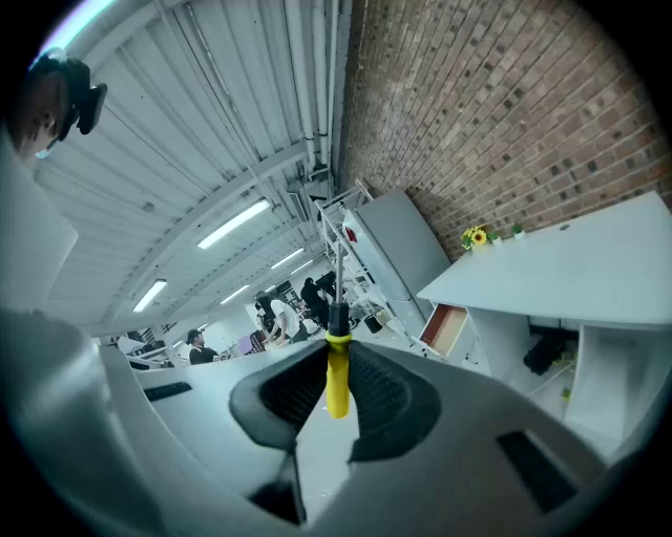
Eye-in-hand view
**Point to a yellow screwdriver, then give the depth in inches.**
(337, 387), 4.1 inches

